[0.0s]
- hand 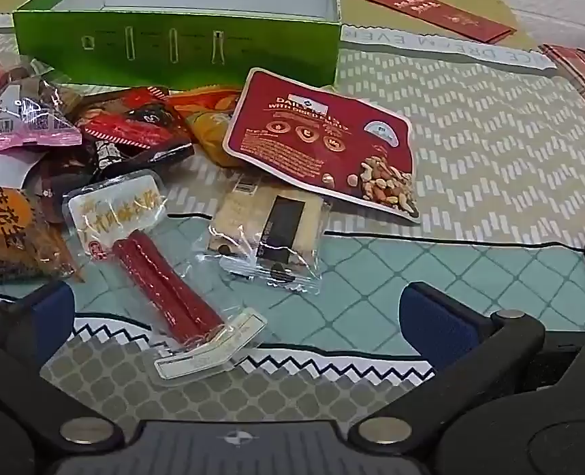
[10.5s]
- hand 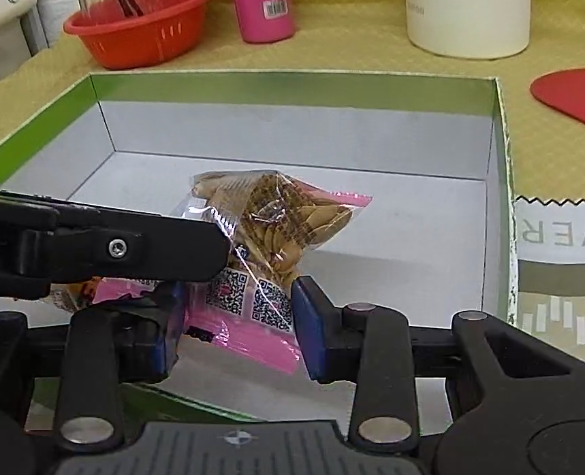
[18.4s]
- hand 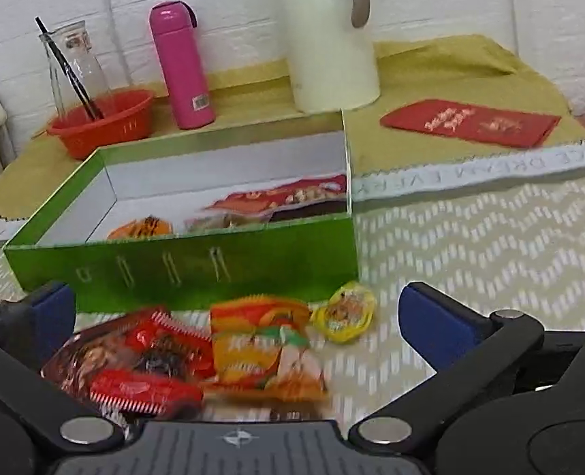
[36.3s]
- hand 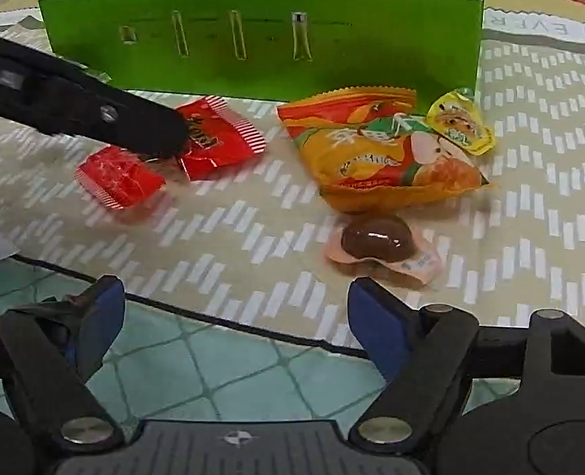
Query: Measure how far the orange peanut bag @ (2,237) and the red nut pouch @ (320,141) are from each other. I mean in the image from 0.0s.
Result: ~0.189 metres
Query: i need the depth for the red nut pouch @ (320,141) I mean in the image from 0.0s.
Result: ~0.305 metres
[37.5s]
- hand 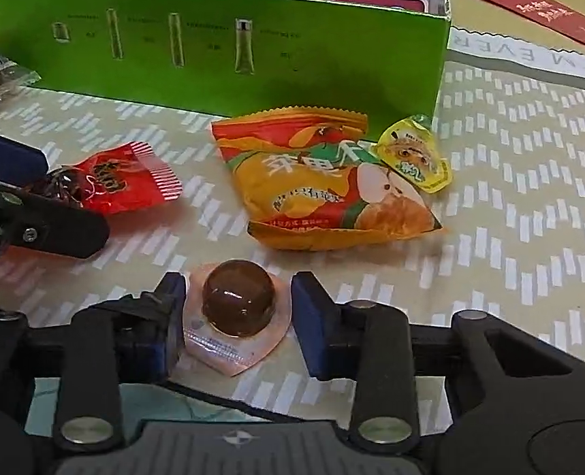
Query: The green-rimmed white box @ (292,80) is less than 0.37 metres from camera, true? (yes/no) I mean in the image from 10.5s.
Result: Yes
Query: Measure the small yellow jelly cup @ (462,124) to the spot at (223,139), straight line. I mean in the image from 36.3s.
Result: ~0.114 metres
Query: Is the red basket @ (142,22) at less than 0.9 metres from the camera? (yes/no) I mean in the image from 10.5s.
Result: Yes
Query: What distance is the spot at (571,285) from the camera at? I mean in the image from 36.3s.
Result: ~0.173 metres
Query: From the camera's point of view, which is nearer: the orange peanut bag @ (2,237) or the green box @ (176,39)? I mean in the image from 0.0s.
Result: The orange peanut bag
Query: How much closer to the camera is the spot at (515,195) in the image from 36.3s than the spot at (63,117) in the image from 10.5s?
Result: 0.103 metres
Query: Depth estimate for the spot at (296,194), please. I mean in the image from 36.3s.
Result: ~0.223 metres
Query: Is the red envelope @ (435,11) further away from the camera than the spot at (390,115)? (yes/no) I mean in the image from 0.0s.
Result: Yes
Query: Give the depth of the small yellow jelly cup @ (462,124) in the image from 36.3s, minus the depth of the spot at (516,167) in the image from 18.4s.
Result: -0.237 metres
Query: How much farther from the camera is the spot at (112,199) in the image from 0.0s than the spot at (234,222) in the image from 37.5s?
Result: 0.065 metres
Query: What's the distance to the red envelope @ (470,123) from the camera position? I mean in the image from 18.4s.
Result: ~0.567 metres
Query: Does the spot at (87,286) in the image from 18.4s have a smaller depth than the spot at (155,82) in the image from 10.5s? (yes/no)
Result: No
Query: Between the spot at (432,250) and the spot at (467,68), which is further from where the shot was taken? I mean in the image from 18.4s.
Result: The spot at (467,68)
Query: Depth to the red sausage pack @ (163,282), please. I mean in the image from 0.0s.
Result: ~0.246 metres
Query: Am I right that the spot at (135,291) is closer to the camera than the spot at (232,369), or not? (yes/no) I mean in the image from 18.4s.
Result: No
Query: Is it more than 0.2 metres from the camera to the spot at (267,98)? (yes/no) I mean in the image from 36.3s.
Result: Yes
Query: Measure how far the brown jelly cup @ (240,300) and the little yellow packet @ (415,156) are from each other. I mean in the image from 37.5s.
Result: ~0.104 metres
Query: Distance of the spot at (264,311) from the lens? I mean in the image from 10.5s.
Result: ~0.146 metres
